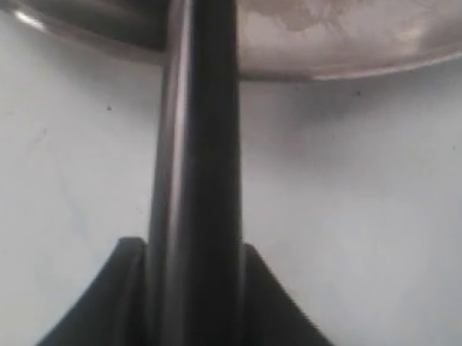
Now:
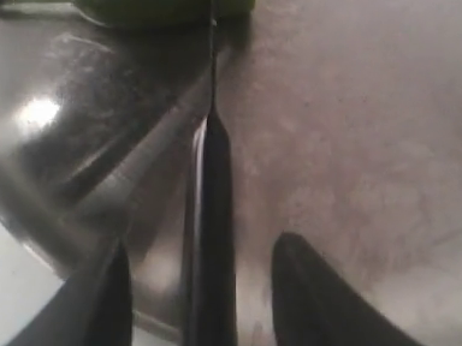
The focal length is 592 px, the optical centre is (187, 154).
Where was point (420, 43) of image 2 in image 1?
out of view
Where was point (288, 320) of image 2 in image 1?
on the gripper
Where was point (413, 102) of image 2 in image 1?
out of view
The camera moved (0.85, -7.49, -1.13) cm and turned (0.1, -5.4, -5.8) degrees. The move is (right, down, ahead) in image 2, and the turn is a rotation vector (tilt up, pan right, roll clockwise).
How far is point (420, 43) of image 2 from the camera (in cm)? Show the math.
Match in image 1: out of view, so can't triangulate
Depth: about 20.0 cm
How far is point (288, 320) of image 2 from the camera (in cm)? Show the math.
Match in image 1: it moves with the camera, so can't triangulate
Depth: about 10.6 cm
